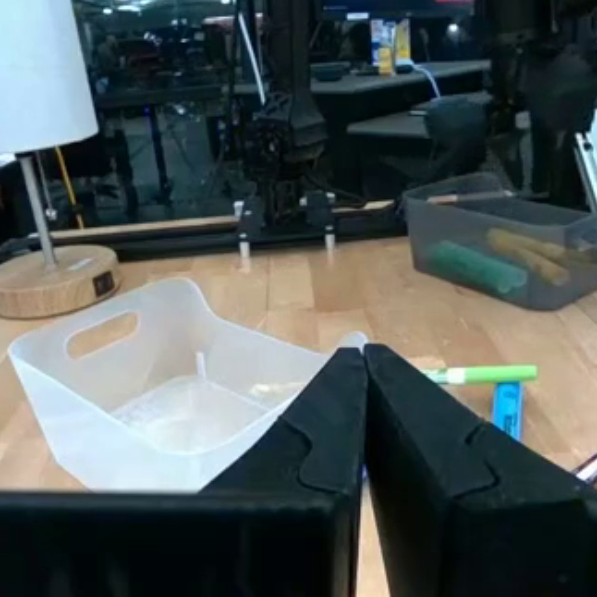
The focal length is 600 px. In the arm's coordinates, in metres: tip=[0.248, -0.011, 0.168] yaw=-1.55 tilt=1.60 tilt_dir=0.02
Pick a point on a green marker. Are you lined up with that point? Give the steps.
Green marker: at (479, 374)
Spot straight below the gripper: below the picture
Offset right in the picture ≈ 0.096 m
Offset up in the picture ≈ 0.273 m
Picture right, in the arm's axes = (cos(yaw), sin(yaw)) = (cos(-1.55), sin(-1.55)) = (0.021, -1.000)
Picture up, in the arm's axes = (-sin(yaw), cos(yaw)) = (1.000, 0.021)
Move = offset right * picture right + offset up * picture up = 0.096 * (0.021, -1.000) + 0.273 * (1.000, 0.021) = (0.275, -0.090) m
Goal = tip + move = (0.248, -0.011) + (0.275, -0.090) = (0.523, -0.101) m
Distance to move = sqrt(0.275^2 + (-0.090)^2) = 0.289 m
Lined up (within 0.02 m)? 0.289 >= 0.02, so no
